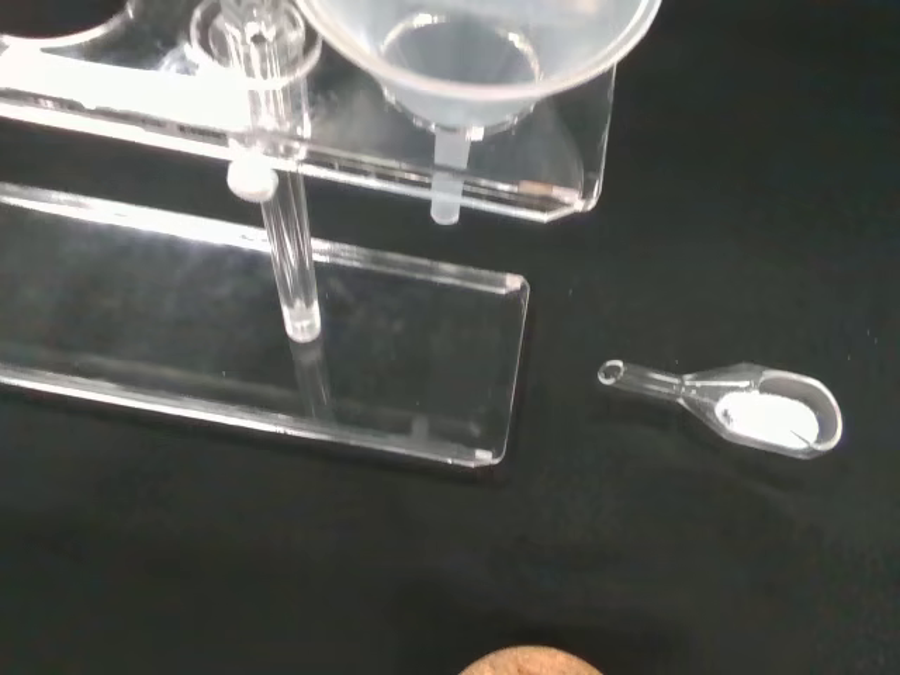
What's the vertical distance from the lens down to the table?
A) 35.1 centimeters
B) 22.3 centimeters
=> A)
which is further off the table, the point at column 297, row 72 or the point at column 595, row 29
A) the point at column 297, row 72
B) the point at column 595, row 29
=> B)
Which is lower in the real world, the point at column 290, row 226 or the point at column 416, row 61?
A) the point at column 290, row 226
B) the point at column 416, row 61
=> A)
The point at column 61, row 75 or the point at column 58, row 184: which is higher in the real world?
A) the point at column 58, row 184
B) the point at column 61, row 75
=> B)
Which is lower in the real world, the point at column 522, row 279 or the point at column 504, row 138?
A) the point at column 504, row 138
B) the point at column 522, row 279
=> B)
